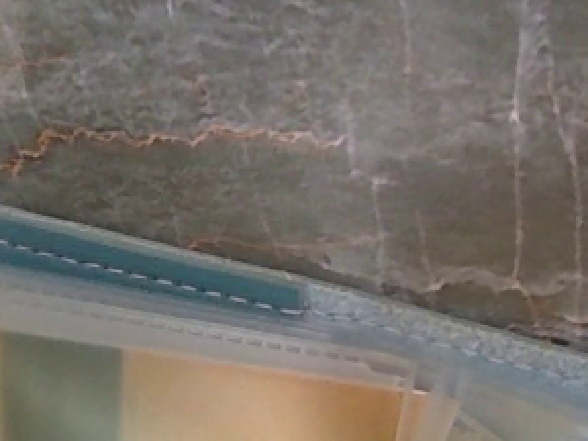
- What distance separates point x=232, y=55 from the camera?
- about 0.083 metres
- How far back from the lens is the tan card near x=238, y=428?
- about 0.092 metres
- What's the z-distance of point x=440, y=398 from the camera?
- about 0.084 metres
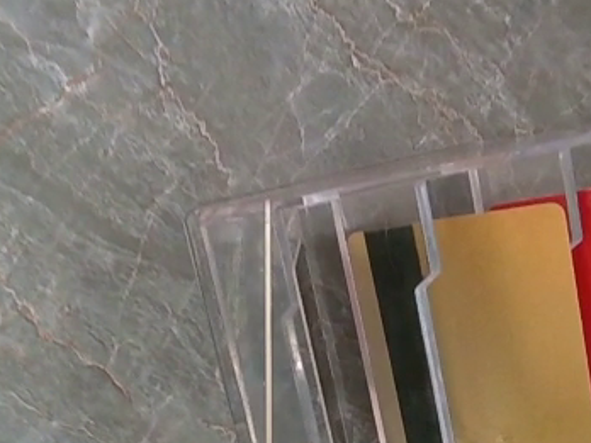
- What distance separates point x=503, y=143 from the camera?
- about 0.212 metres
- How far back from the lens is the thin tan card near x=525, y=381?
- about 0.158 metres
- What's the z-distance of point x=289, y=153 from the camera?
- about 0.197 metres
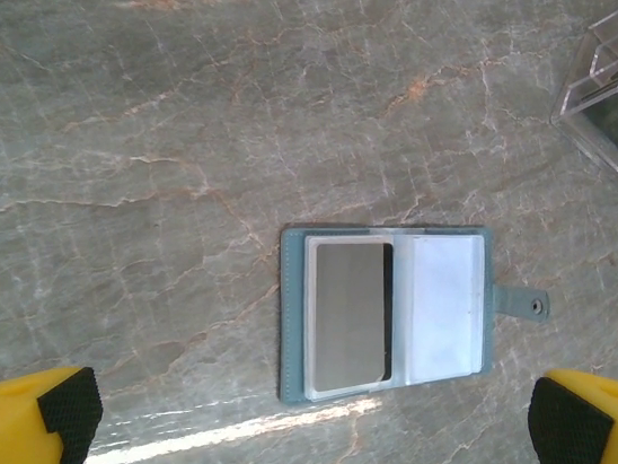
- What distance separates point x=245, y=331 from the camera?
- about 0.254 metres
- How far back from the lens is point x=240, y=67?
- about 0.249 metres
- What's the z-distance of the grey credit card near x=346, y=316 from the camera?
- about 0.267 metres
